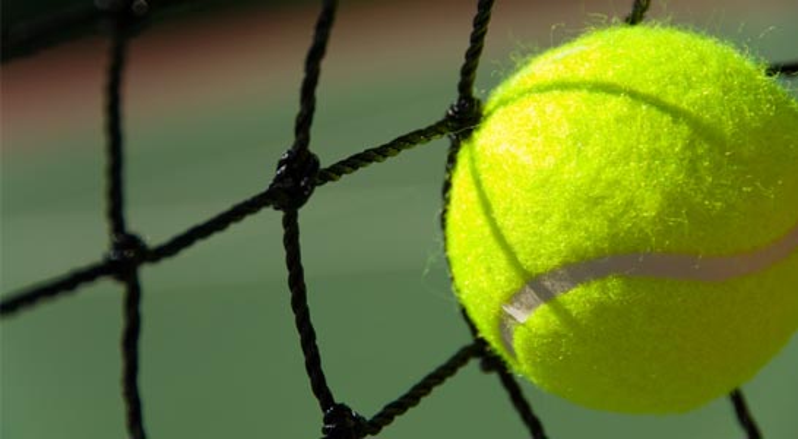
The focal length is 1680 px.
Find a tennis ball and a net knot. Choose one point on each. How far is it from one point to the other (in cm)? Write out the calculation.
Tennis ball: at (632, 221), depth ≈ 28.6 cm
Net knot: at (294, 179), depth ≈ 29.2 cm
Offset in the image plane ≈ 5.8 cm
Depth offset = 29.2 − 28.6 = 0.6 cm
Total distance = √(offset in the image plane² + depth offset²) = √(5.8² + 0.6²) = 5.8 cm
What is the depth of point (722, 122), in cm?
29.0
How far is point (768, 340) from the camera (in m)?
0.297
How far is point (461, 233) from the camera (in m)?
0.307
